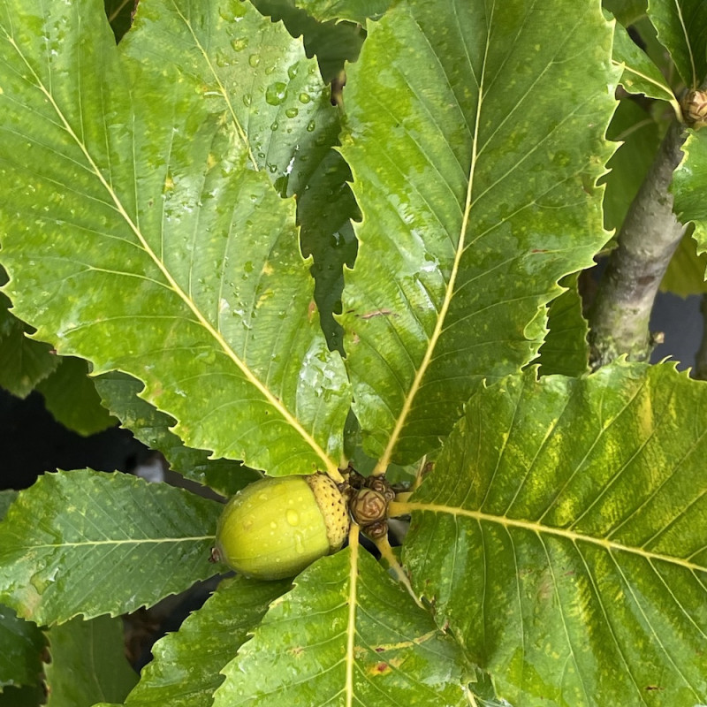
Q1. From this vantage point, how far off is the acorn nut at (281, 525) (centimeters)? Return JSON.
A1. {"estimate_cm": 20.8}

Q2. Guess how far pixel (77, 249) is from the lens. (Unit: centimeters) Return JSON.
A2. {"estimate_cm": 19.7}

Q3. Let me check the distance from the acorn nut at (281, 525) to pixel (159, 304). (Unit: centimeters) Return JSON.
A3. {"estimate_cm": 4.7}

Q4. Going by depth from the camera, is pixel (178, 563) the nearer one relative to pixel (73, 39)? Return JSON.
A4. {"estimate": false}

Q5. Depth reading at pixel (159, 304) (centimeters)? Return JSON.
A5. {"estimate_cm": 20.4}

